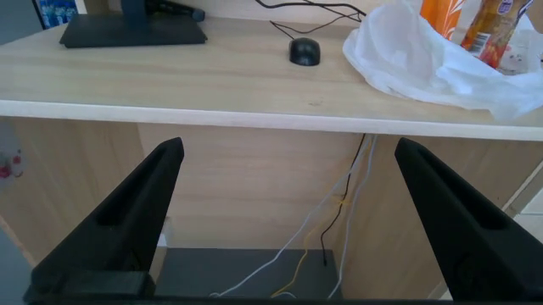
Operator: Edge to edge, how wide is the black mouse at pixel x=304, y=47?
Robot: about 5.0 cm
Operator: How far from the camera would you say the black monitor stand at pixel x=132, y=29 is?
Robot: about 49.3 cm
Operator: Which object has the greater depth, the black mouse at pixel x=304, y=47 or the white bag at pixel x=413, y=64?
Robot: the black mouse
